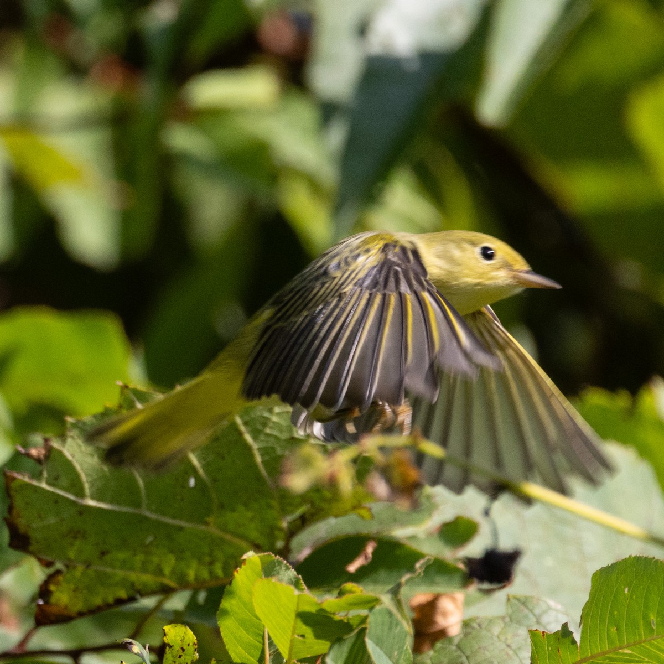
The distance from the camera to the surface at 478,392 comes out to 381 millimetres.
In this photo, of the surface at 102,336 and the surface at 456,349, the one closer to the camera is the surface at 456,349.
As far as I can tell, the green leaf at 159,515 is 312 millimetres from the camera.
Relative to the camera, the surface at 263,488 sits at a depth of 315 millimetres.
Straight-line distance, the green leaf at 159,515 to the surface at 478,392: 107 millimetres.
